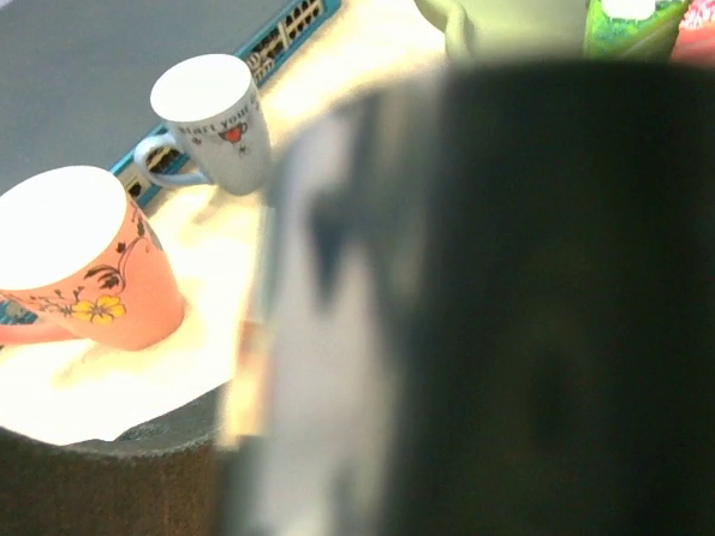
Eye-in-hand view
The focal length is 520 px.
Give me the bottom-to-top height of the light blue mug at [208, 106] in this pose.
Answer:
87 millimeters
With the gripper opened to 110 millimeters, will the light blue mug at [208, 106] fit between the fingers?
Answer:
yes
